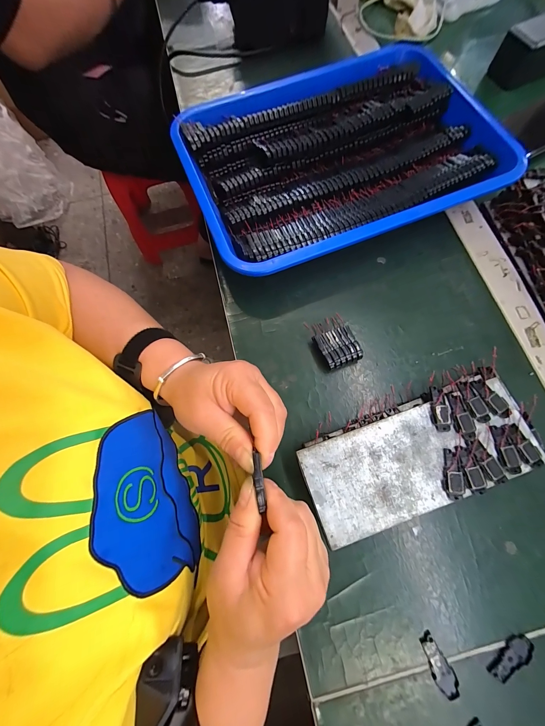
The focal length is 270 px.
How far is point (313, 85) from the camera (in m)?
0.312
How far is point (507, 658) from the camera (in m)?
0.210
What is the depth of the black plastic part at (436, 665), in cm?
21.1
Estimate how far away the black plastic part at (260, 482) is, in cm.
18.0
